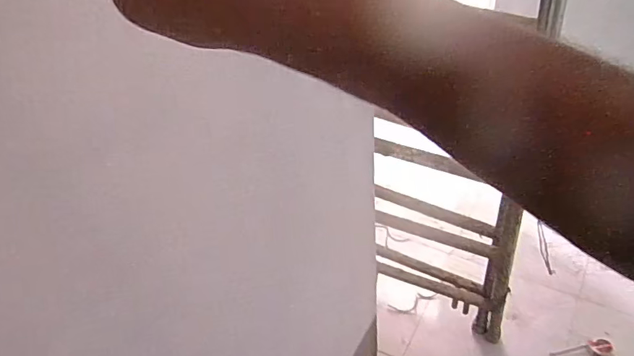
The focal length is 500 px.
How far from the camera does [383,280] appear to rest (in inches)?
80.05

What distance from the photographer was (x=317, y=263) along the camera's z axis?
2.927 feet

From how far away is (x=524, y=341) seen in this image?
6.089 feet

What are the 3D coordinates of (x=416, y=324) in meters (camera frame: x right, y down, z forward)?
(0.408, 0.602, 1.930)

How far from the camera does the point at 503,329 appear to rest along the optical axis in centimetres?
185.7

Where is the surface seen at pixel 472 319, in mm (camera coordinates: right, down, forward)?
(625, 576, 1879)

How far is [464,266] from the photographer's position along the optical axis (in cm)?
222.3

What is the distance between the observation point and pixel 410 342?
189.6 cm

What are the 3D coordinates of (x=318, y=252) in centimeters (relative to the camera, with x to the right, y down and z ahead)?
(0.6, 13.9, 89.3)

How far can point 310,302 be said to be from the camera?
35.32 inches

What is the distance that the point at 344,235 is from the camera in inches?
37.05

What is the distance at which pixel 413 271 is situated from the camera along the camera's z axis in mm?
1729

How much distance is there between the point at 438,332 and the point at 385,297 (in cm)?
26.7
